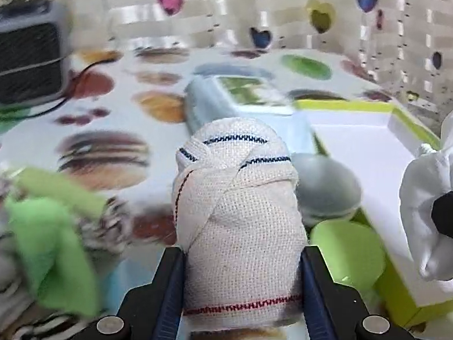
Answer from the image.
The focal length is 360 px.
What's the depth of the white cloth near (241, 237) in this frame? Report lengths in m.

0.107 m

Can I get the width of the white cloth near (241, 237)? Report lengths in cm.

4.1 cm

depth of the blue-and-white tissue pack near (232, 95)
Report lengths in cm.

32.7 cm

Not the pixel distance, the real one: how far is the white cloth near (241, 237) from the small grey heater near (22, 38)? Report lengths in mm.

371 mm

